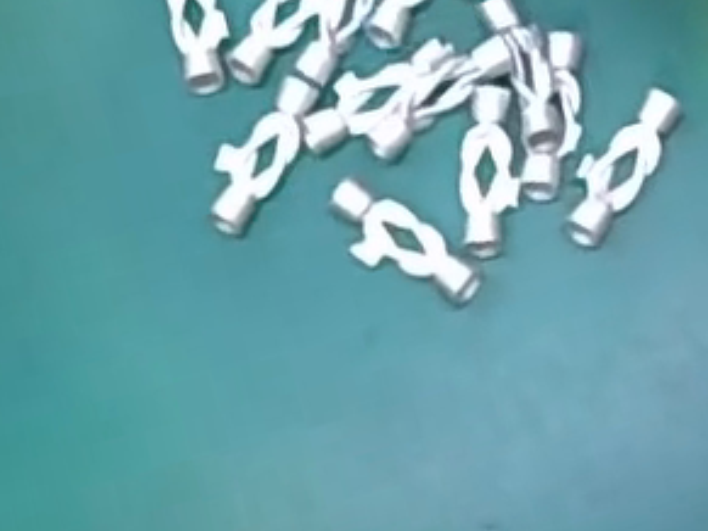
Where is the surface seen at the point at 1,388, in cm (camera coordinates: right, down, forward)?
(-7.7, 2.7, 32.8)

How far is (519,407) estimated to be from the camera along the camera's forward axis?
0.314m

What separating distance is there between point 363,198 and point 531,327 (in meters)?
0.047

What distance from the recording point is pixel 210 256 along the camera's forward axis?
0.327 m

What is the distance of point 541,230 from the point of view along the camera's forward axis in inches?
12.58

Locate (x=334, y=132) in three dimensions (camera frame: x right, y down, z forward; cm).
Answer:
(-0.4, -3.0, 32.9)

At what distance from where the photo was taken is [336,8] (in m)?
0.334

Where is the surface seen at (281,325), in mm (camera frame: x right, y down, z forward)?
(-16, 13, 324)

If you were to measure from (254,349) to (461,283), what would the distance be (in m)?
0.048

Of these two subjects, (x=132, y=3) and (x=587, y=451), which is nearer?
(x=587, y=451)

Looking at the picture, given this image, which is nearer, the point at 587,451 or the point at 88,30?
the point at 587,451

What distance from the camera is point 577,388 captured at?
313 millimetres

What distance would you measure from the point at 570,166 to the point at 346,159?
0.163 ft

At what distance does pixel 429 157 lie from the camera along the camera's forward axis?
325 millimetres

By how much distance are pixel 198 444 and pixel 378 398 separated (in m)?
0.040

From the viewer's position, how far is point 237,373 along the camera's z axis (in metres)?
0.323

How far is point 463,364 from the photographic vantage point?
1.041 feet

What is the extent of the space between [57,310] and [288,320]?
5.1cm

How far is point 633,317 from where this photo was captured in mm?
315

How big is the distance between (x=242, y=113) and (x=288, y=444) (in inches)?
2.95
